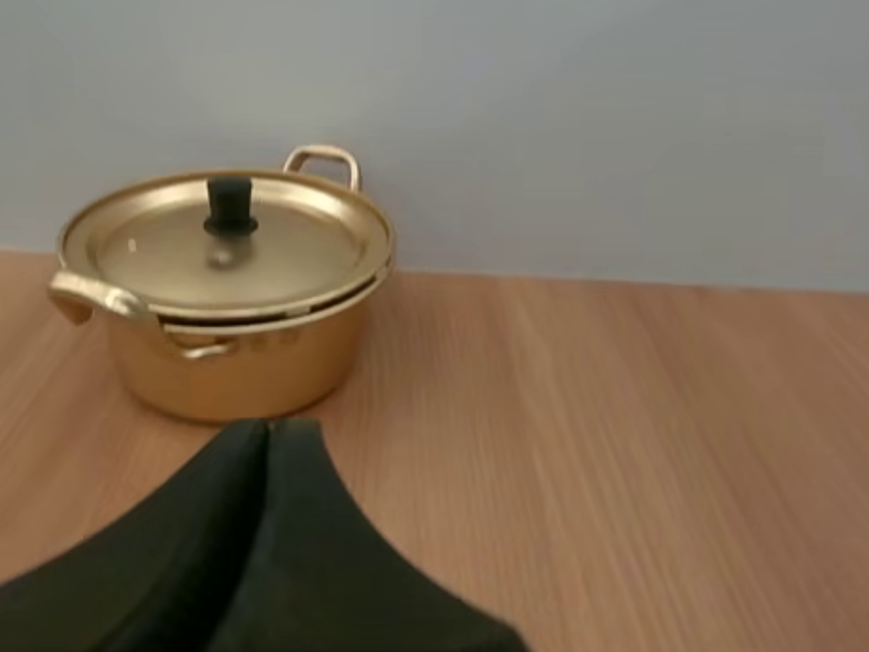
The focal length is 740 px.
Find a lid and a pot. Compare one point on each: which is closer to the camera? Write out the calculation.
Lid: pixel (208, 246), depth: about 36.4 cm
Pot: pixel (229, 284), depth: about 32.9 cm
Depths: 32.9 < 36.4
Answer: pot
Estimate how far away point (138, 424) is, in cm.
35.6
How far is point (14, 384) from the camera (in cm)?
38.3
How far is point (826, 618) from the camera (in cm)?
26.4
